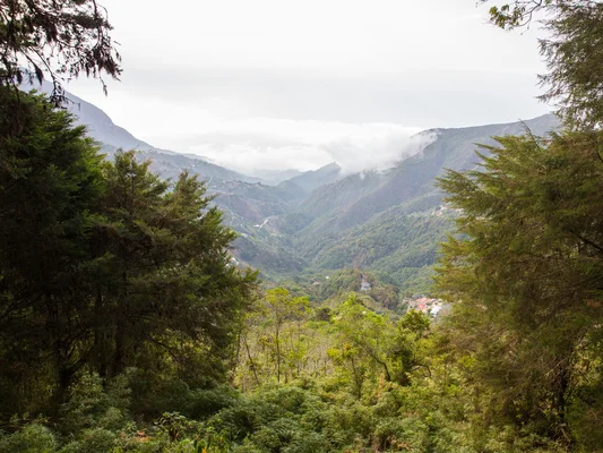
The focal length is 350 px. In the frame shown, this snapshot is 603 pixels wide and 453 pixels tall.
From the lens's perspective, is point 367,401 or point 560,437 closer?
point 560,437

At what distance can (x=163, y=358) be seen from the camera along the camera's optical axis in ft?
34.6

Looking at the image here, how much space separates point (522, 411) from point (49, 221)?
10.2 m

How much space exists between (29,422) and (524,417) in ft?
29.8

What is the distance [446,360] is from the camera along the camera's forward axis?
12039 mm

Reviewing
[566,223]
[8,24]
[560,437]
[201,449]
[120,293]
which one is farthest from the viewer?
[120,293]

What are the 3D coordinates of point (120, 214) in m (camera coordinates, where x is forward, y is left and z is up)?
(8.60, 4.39, 0.29)

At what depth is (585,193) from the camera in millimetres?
4005

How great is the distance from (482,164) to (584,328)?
662 centimetres

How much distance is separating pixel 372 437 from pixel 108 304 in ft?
23.5

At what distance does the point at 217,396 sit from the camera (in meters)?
8.97

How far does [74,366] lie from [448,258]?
1063 cm

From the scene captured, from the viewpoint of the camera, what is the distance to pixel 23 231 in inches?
259

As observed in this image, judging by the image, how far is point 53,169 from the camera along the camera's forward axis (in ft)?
21.5

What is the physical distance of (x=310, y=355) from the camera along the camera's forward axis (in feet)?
83.2

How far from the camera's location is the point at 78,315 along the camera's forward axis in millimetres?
8239

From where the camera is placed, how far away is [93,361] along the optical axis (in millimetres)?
8642

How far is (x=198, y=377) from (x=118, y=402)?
302 cm

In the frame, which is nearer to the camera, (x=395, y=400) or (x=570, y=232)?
(x=570, y=232)

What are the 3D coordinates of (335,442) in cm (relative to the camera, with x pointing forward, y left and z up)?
(799, -79, -499)

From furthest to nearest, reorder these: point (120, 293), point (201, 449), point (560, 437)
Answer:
point (120, 293), point (560, 437), point (201, 449)

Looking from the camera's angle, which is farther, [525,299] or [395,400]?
[395,400]

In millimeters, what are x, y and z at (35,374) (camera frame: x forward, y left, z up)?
(7224, 5362, -2983)
